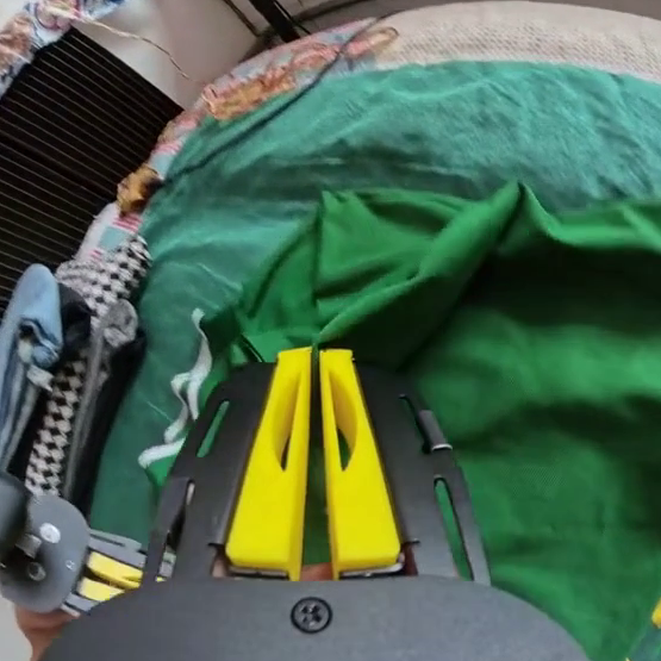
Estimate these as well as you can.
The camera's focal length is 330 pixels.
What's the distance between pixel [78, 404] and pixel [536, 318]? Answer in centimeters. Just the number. 71.1
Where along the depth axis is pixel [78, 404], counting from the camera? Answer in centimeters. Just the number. 50.7
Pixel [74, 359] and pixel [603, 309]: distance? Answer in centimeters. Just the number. 73.8
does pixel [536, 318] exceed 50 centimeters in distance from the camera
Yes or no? no
